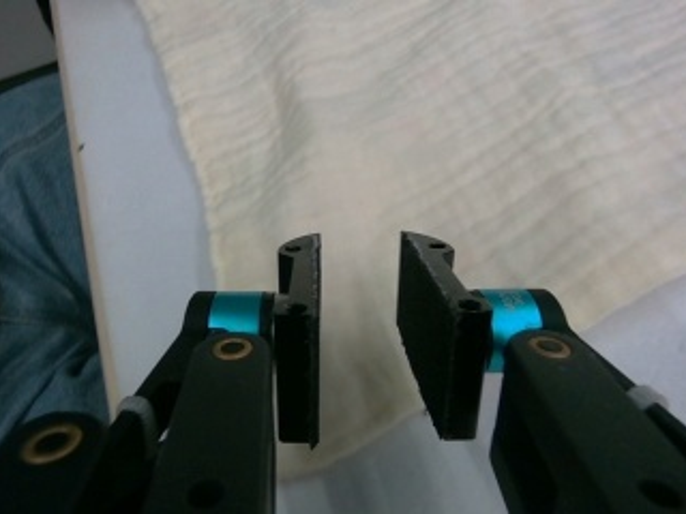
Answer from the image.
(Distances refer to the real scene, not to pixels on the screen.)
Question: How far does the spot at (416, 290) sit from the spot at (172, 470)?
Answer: They're about 5.6 cm apart.

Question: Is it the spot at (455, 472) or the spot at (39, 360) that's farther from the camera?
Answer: Farther: the spot at (39, 360)

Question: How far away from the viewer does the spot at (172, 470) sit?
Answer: Close to 4.8 cm.

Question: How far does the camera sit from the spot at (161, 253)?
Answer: Roughly 15.0 cm from the viewpoint.

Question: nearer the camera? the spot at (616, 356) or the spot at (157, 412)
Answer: The spot at (157, 412), by the look of it.

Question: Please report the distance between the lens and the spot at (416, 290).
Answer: Depth: 9.1 cm.

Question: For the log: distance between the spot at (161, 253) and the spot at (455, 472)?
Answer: Approximately 10.7 cm.

